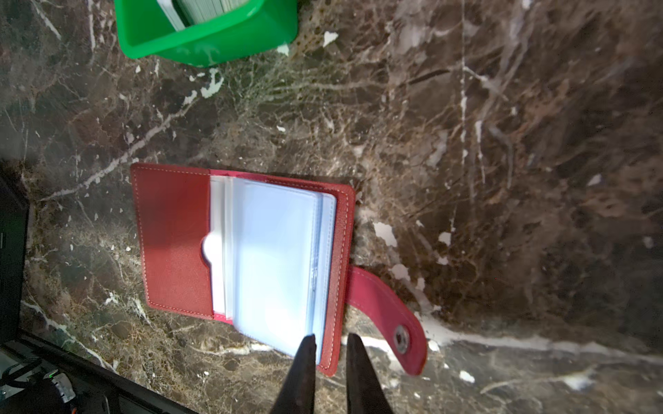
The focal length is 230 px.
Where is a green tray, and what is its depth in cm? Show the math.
Pixel: (219, 43)
Edges: (118, 33), (296, 33)
Apparent size = 296 − 118 = 178 px
Real size ≈ 9.3 cm
Depth = focal length × real size / apparent size = 230 × 9.3 / 178 = 12.0 cm
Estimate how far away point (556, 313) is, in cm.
9.8
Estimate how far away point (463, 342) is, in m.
0.114
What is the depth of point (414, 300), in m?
0.121
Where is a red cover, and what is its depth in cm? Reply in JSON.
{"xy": [171, 190], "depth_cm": 16.0}
